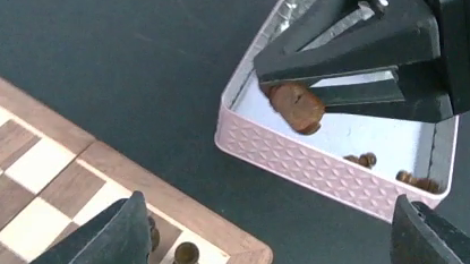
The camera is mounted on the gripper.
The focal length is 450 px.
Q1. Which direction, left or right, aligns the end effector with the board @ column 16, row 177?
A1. Left for the board @ column 16, row 177.

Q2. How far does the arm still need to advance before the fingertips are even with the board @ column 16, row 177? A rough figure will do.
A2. 15cm or so.

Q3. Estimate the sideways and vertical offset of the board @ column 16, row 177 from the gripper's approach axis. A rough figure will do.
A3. Move 16cm left and 11cm down.

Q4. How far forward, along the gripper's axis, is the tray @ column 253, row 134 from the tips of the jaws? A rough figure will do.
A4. Approximately 19cm.

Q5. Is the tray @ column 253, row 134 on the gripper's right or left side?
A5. It's left for the tray @ column 253, row 134.

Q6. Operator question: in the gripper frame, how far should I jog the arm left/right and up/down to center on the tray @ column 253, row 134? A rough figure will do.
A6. Move the gripper 1cm left and 10cm down.

